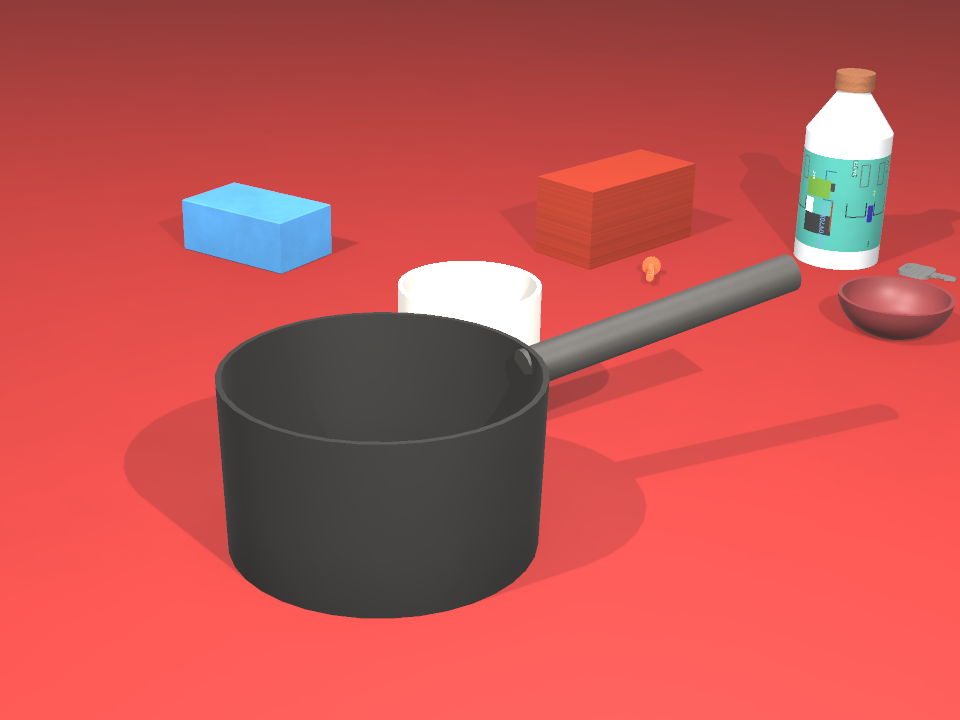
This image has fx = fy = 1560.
### Kindly provide the distance between the box at x=257, y=227 and the bolt at x=651, y=267.
0.31 m.

### From where this photo was taken, how far away is the pot at x=414, y=493?
0.73 m.

### From the camera, how far is the spot at pixel x=550, y=492?
0.88 m.

